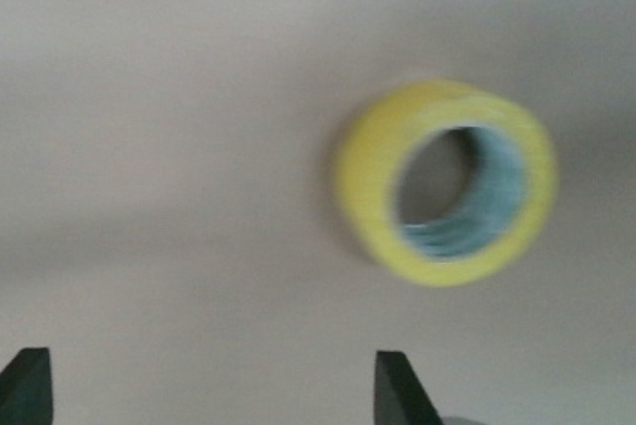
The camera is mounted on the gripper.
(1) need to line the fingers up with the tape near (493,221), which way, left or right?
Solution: Right for the tape near (493,221).
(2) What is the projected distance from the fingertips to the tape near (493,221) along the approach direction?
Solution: The tape near (493,221): 0.178 meters.
